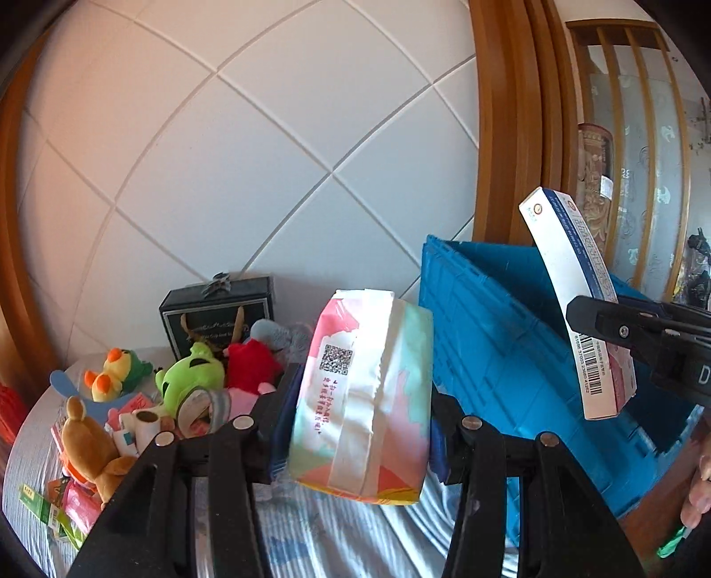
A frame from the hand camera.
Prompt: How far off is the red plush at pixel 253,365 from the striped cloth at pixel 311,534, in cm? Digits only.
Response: 28.5

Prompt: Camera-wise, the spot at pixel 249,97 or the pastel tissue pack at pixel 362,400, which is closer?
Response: pastel tissue pack at pixel 362,400

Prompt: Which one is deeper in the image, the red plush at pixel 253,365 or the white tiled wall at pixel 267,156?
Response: white tiled wall

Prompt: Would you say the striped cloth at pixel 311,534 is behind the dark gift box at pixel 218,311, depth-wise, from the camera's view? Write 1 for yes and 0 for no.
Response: 0

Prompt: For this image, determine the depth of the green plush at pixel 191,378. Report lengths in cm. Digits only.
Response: 36.0

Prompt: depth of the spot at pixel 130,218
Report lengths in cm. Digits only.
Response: 46.9

